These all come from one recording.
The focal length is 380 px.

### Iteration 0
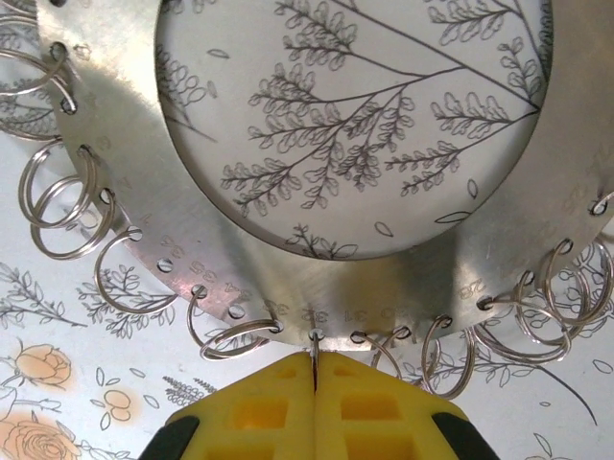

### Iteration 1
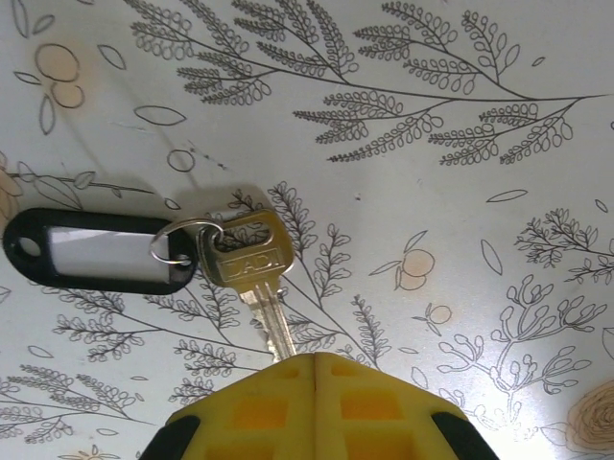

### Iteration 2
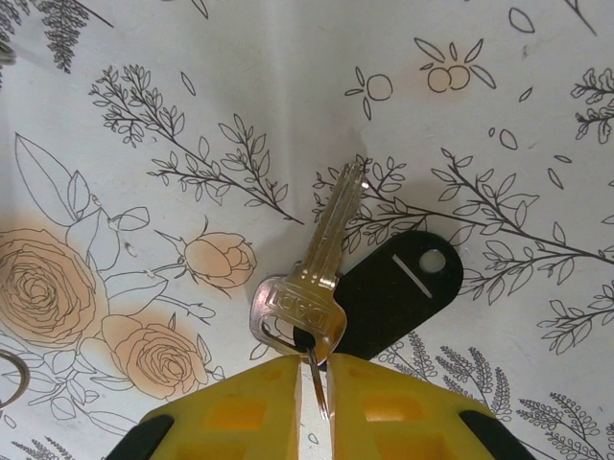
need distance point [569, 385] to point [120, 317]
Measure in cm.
approx. 12.4 cm
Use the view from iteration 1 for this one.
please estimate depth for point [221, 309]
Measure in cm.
approx. 10.8 cm
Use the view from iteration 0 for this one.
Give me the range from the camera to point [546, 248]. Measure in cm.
approx. 9.4 cm
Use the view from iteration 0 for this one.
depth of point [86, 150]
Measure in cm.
approx. 9.3 cm
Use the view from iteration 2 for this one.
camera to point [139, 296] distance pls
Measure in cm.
approx. 10.5 cm
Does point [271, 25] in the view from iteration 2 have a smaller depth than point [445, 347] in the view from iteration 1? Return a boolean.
true
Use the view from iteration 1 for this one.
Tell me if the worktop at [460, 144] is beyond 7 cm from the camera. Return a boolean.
true
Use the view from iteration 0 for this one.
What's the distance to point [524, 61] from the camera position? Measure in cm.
approx. 8.2 cm
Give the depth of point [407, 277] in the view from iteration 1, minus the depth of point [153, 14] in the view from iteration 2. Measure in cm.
2.5 cm
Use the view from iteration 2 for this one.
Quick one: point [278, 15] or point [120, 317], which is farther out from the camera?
point [120, 317]
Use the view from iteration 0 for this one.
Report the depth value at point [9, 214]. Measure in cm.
approx. 10.4 cm
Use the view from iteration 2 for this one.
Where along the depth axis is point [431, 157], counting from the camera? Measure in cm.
approx. 8.5 cm
